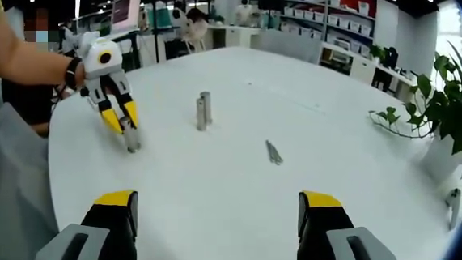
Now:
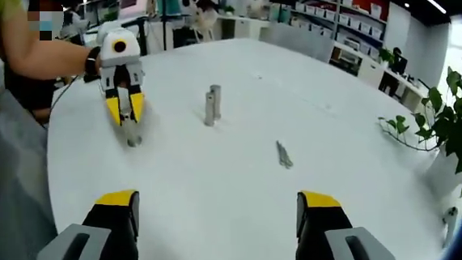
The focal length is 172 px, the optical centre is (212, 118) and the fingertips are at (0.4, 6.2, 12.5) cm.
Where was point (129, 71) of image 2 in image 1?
[115, 80]
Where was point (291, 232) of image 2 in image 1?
[290, 232]
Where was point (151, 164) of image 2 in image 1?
[148, 168]
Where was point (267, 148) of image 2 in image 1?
[258, 149]
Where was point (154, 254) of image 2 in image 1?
[152, 253]
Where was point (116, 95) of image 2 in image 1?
[109, 106]
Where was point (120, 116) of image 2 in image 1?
[120, 126]
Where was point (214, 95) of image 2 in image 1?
[204, 101]
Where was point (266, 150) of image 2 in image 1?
[257, 151]
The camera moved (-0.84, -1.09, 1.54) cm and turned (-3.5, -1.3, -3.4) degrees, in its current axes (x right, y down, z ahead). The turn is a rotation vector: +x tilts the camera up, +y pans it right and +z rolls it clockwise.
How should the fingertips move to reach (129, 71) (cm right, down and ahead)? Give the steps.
Same point in image 1: (115, 80)
Lens distortion: too large to triangulate
Depth by eye ≈ 27.6 cm
Right of the camera ≈ -14.8 cm
Down from the camera ≈ -8.4 cm
From the fingertips = (right, down, depth) - fingertips = (-14.8, -8.4, 27.6) - (0.4, 6.2, 12.5) = (-15.2, -14.6, 15.1) cm
Would the fingertips close on that exact spot? no
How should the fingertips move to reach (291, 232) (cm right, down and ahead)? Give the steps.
Same point in image 1: (290, 232)
Lens distortion: too large to triangulate
Depth by eye ≈ 15.4 cm
Right of the camera ≈ 9.3 cm
Down from the camera ≈ 13.3 cm
From the fingertips = (right, down, depth) - fingertips = (9.3, 13.3, 15.4) - (0.4, 6.2, 12.5) = (8.9, 7.1, 2.9) cm
Would the fingertips close on that exact spot? no
